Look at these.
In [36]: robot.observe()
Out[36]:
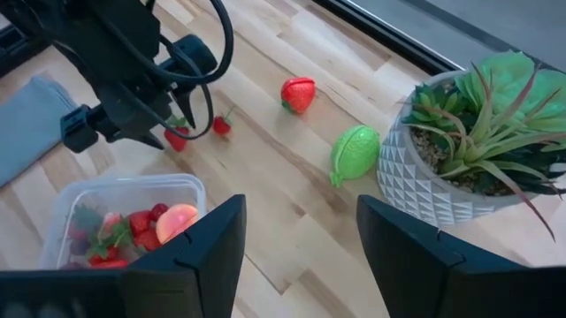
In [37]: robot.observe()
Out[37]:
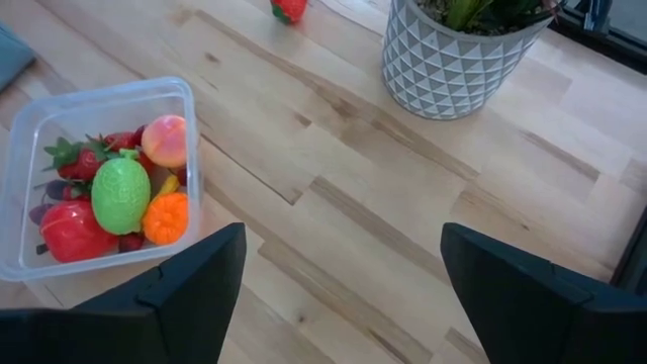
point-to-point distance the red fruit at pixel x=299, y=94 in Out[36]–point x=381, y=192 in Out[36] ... 6.5 inches.
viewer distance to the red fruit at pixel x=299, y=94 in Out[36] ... 15.1 inches.
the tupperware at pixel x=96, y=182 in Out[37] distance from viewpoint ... 11.4 inches.
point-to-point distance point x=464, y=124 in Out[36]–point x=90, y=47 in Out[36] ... 11.6 inches.
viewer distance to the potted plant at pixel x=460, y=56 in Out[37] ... 10.5 inches.
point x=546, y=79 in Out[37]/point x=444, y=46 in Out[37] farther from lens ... Point x=546, y=79 in Out[37].
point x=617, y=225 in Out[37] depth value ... 12.6 inches.
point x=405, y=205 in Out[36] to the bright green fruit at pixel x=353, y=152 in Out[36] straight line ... 3.3 inches.
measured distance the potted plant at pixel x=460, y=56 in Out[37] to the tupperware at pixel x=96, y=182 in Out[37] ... 13.1 inches.
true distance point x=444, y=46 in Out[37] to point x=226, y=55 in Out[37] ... 10.3 inches.
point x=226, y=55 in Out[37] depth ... 15.9 inches.
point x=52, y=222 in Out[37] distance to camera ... 11.2 inches.
